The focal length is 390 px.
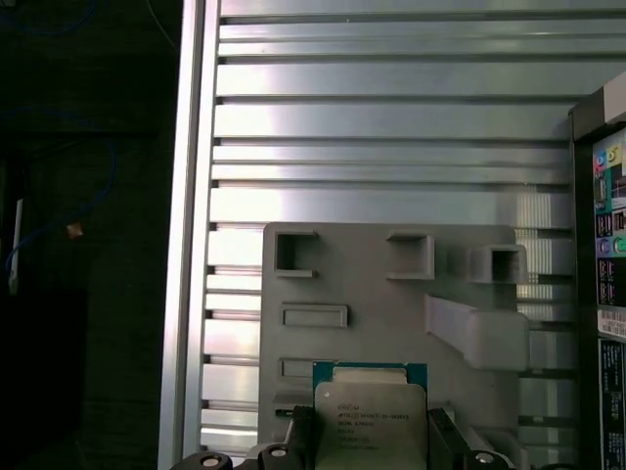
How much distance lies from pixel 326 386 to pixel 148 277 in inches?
44.69

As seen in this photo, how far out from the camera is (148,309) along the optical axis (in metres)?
1.14

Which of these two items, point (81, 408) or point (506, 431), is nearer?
point (506, 431)

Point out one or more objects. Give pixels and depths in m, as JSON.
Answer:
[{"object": "grey fixture", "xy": [391, 294], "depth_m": 0.330}, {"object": "cpu", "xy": [371, 418], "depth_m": 0.129}]

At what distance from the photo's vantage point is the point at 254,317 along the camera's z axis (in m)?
0.34

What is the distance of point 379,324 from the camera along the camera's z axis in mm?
329

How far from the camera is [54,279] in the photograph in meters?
1.17

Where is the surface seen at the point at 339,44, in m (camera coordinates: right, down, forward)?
(0.024, -0.179, 0.353)

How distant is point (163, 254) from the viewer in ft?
3.79

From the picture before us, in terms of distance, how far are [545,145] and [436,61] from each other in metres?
0.12

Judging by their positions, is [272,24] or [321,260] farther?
[272,24]

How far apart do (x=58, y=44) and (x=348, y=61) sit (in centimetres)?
132.3

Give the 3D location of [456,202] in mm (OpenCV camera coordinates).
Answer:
(125, -33, 337)

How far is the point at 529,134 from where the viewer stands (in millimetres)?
336

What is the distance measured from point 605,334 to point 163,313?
3.569 feet

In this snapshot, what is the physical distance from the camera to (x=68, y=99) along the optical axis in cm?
121.7

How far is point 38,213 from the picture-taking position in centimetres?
118.9
